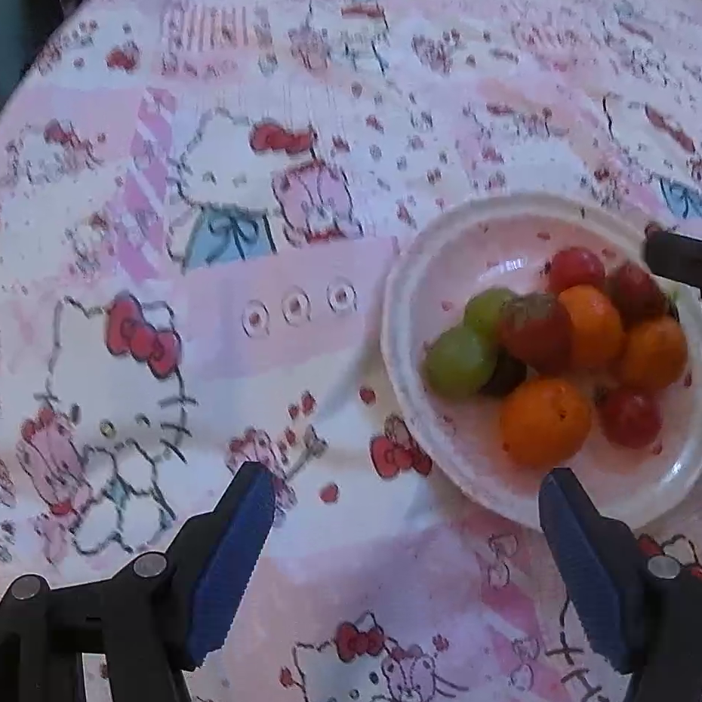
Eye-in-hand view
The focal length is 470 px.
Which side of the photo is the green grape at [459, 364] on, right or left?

right

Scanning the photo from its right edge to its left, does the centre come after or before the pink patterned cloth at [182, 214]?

before

